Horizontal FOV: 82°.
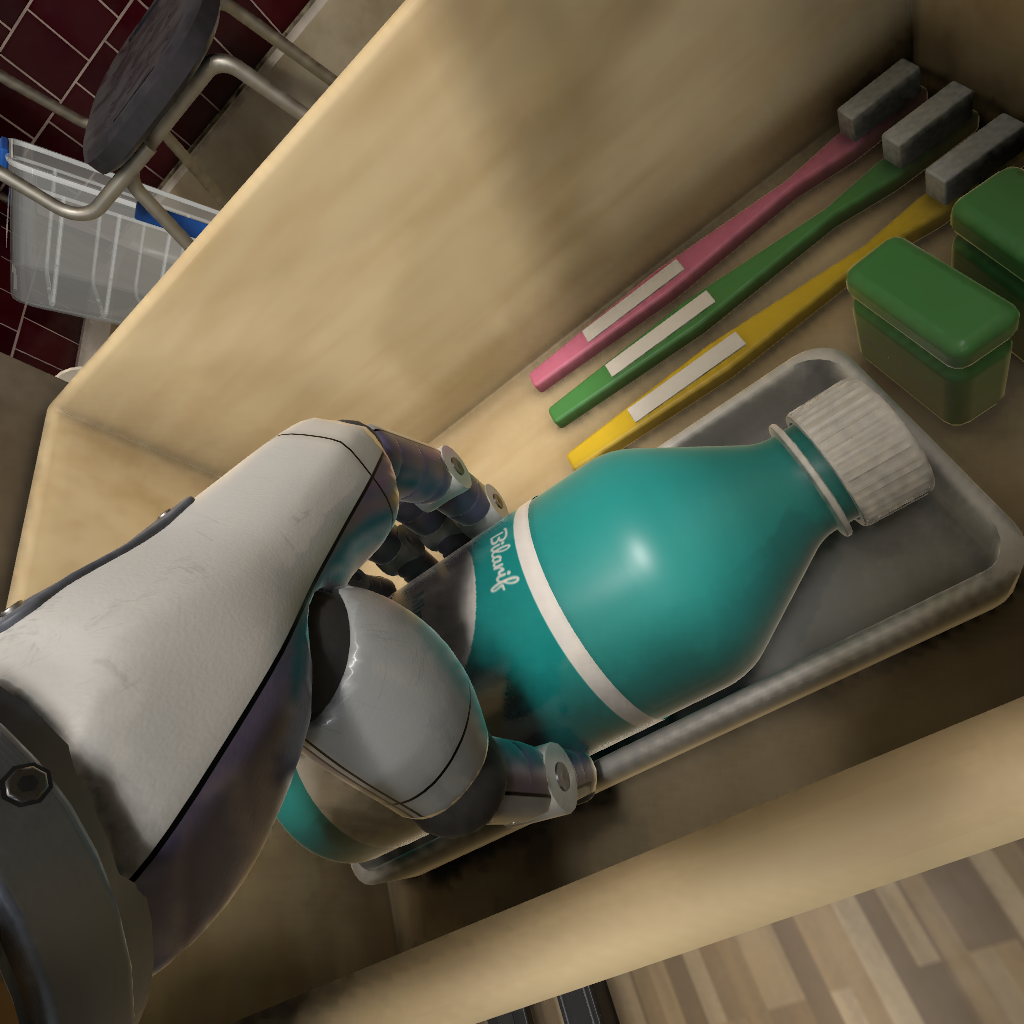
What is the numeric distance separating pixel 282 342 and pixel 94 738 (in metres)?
0.213

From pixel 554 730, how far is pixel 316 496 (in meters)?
0.092

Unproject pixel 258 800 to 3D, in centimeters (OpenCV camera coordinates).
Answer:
(-3.3, 3.7, 7.6)

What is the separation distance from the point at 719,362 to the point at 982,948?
608 millimetres

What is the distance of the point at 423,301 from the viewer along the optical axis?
0.251 meters

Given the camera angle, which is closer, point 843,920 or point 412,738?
point 412,738

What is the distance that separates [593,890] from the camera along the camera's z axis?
6.3cm

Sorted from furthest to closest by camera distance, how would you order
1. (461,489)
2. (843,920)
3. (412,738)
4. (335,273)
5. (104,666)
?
(843,920), (335,273), (461,489), (412,738), (104,666)

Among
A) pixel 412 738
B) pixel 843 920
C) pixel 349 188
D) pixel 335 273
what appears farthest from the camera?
pixel 843 920

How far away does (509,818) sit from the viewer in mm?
130

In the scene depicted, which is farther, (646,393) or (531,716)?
(646,393)

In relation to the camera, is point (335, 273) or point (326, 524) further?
point (335, 273)

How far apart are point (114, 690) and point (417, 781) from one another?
5.5 centimetres

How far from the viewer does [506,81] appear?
0.645 feet

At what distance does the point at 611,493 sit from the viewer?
152 mm

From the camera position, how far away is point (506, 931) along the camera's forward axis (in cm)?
6.6

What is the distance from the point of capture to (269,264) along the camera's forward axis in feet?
0.720

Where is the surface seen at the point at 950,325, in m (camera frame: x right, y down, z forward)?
(0.112, -0.048, 0.151)

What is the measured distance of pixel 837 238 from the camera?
227 mm

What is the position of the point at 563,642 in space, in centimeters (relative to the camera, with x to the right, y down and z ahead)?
(1.3, 3.3, 14.9)

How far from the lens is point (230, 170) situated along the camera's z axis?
1442 millimetres

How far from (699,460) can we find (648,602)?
4.2cm

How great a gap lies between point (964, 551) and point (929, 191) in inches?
5.01
